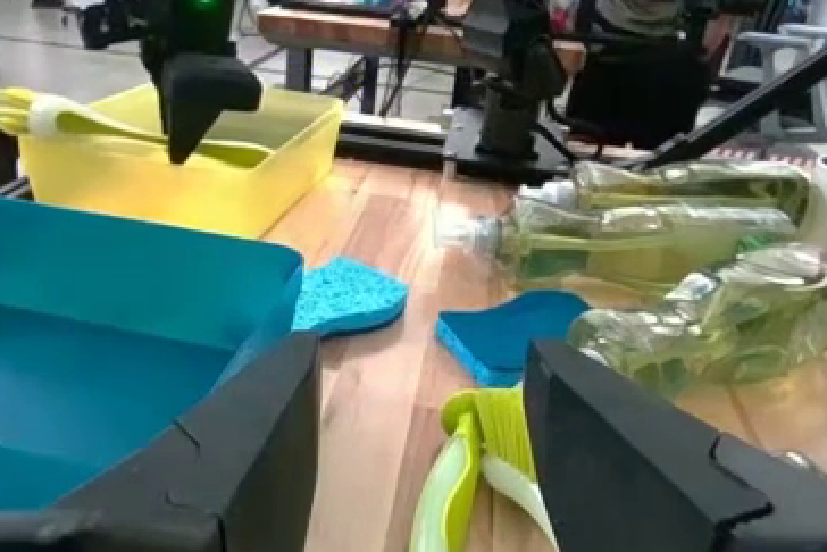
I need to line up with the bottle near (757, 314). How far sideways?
right: 20.4cm
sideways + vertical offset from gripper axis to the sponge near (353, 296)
left: 2.2cm, down: 13.0cm
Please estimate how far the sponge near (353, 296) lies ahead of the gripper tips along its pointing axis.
~32.2cm
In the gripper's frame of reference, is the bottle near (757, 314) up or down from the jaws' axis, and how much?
down: 12.0cm
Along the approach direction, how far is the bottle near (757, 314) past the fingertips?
~27.4cm
